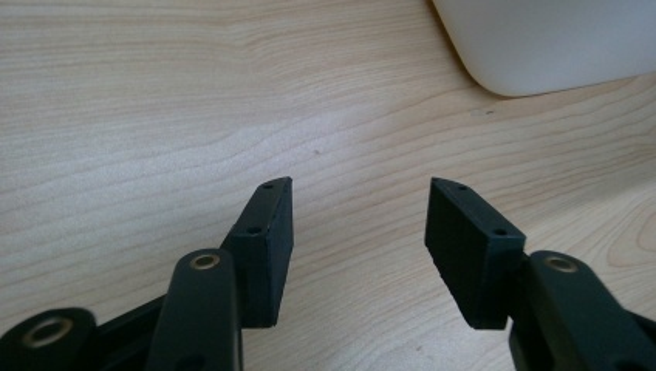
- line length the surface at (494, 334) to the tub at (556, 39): 15 centimetres
